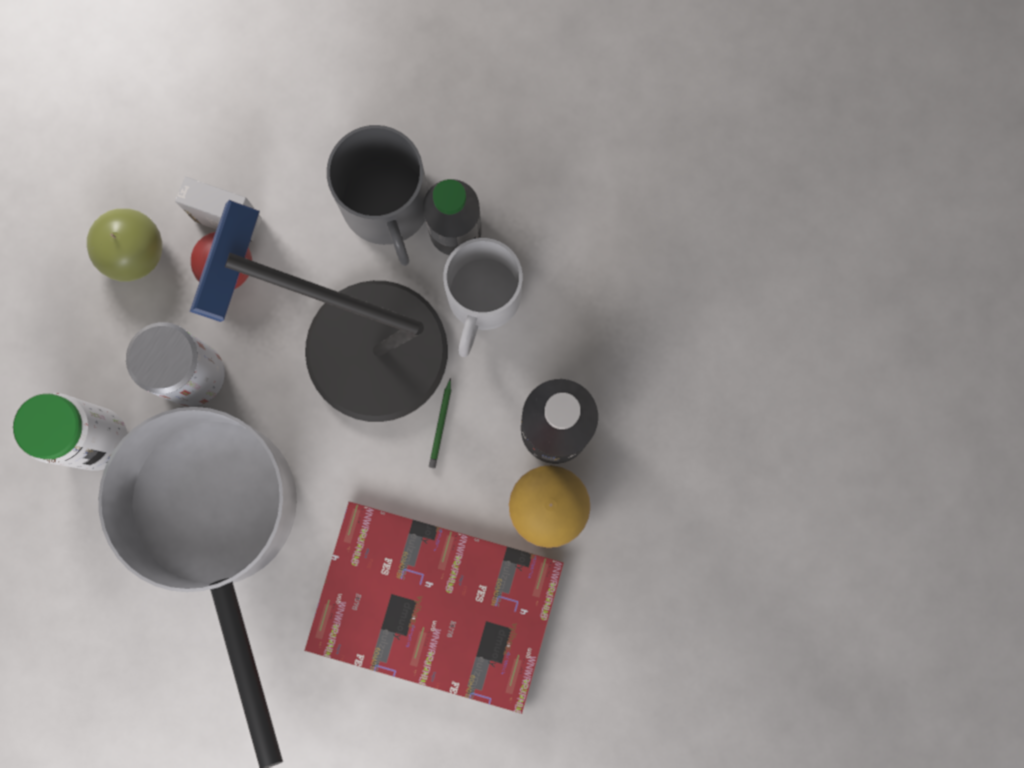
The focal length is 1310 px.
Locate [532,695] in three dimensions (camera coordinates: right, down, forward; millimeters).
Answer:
(20, 304, 1280)

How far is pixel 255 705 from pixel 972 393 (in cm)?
75.8

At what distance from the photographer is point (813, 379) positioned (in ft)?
4.32

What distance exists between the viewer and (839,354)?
1.32 meters

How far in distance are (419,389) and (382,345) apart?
0.09 meters

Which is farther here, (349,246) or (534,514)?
(349,246)

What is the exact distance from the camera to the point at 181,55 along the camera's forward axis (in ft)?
4.45

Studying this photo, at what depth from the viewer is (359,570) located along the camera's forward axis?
1274mm

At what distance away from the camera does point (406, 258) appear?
1261 mm

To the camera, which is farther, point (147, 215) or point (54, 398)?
point (147, 215)

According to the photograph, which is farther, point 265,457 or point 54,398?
point 265,457

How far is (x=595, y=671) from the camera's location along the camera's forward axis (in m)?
1.28

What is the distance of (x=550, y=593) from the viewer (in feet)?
4.17

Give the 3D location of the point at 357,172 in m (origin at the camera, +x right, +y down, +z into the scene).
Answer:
(-0.158, -0.216, 1.338)

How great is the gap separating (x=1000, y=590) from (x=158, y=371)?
32.94 inches

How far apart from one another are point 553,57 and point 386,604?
58.2cm

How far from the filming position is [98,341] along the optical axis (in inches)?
52.01
